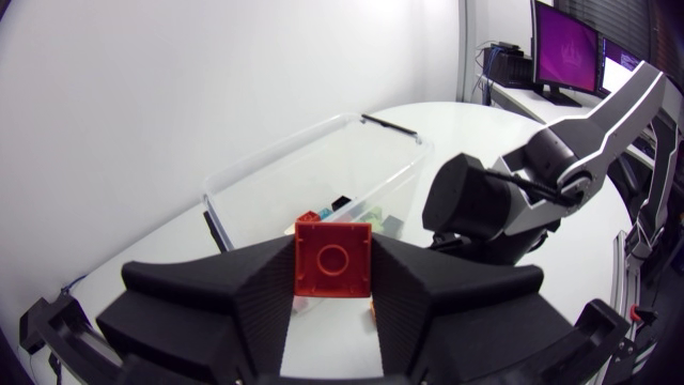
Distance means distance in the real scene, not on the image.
Between the point at <260, 338> and the point at <514, 122>, how far is it? No need to be exact. 0.99 m
does the point at <260, 338> sit closer to the lens than the point at <290, 121> does yep
Which is the closer of the two, the point at <298, 272> or the point at <487, 158>? the point at <298, 272>
Quick one: how much further out is the point at <514, 122> than the point at <284, 81>? No need to be exact. 0.10 m
Estimate, in the real 3D scene, the distance from the point at <487, 158> to the point at <298, 272>. No need to be exact. 0.63 m
Depth of the point at <288, 129> from the viewer? No need to be exact. 0.67 m
In three-dimensional space, how far apart are the point at <288, 129> and the point at <284, 81>? No need to be exact. 0.14 m
